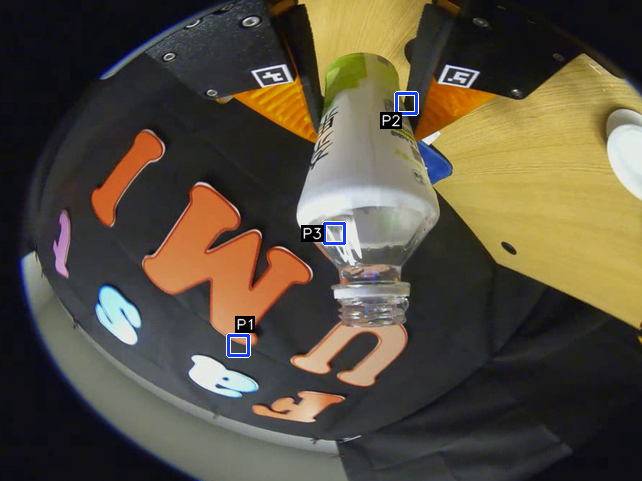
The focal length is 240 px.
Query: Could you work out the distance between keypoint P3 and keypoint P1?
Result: Measured in 3D, the distance from keypoint P3 to keypoint P1 is 61.4 centimeters.
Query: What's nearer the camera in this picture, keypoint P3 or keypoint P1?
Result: Of keypoint P3 and keypoint P1, nearest the camera position is keypoint P3.
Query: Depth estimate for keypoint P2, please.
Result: Measured from the camera, keypoint P2 is 9.9 centimeters away.
